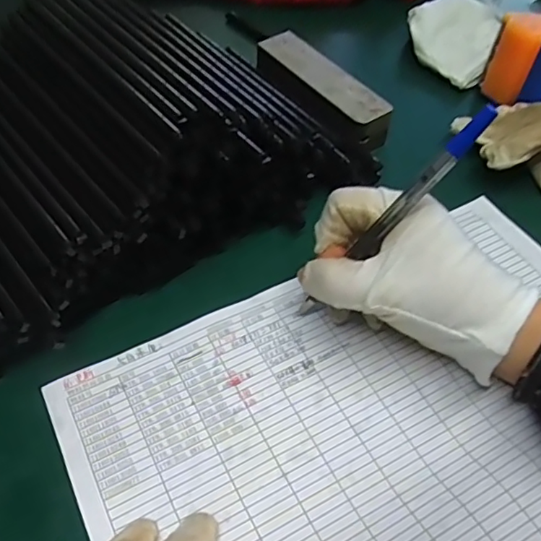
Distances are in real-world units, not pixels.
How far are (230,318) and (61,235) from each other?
99 millimetres

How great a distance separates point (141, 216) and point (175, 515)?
0.473ft

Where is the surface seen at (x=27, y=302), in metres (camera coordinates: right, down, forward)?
(-0.119, 0.016, 0.272)

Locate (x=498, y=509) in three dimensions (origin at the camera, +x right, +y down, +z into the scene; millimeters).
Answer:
(100, 104, 242)

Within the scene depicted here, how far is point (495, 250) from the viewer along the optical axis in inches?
13.75

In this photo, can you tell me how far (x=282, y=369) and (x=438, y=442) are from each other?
0.085 meters

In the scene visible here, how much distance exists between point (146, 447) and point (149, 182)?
5.08 inches

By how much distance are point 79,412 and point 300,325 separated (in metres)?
0.123

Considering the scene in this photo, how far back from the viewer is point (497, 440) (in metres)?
0.267

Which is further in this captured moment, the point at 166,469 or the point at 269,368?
the point at 269,368

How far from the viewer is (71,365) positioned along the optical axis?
292 millimetres

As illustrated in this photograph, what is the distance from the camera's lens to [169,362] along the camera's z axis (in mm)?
294

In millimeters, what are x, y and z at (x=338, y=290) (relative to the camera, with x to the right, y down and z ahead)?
(33, 10, 268)

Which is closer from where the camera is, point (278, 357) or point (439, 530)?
point (439, 530)

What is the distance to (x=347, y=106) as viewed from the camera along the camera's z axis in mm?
385

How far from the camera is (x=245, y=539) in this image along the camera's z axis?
242 millimetres

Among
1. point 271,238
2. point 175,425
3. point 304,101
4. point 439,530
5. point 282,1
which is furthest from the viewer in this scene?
point 282,1

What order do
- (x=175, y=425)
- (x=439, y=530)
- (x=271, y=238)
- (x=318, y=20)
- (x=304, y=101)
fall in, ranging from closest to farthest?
(x=439, y=530) → (x=175, y=425) → (x=271, y=238) → (x=304, y=101) → (x=318, y=20)

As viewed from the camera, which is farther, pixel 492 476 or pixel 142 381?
pixel 142 381

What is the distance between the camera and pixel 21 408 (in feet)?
0.912

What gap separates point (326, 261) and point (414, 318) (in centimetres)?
5.2

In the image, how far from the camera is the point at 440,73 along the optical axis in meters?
0.448

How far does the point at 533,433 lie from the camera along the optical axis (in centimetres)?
26.6
